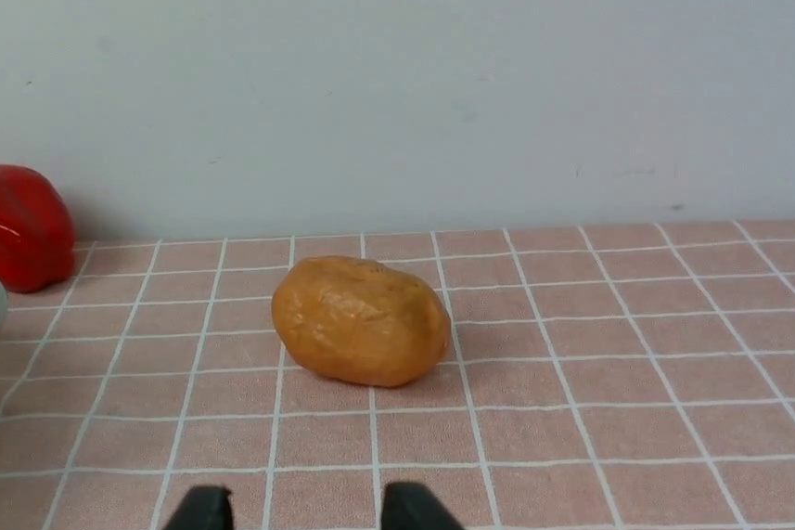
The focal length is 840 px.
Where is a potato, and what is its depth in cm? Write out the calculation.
Position in the image: (363, 324)
Edge pixels: (271, 308), (450, 334)
Apparent size = sqrt((450 - 271)^2 + (334 - 308)^2) = 181 px
Physical size: about 8.9 cm
Depth = focal length * physical size / apparent size = 840 * 8.9 / 181 = 41.3 cm
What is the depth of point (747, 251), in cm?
50.9
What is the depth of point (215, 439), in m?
0.398
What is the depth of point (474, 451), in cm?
37.4
